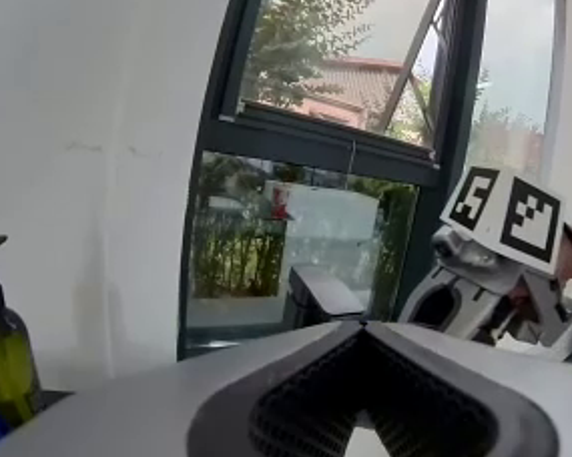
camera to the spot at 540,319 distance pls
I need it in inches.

Looks like 7 in.

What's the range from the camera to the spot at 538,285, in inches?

Its depth is about 7 in.

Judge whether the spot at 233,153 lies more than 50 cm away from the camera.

yes

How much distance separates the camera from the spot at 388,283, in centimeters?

Its depth is about 110 cm.

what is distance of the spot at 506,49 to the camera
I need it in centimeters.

Depth: 102 cm.

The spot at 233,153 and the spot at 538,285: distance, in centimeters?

~62 cm

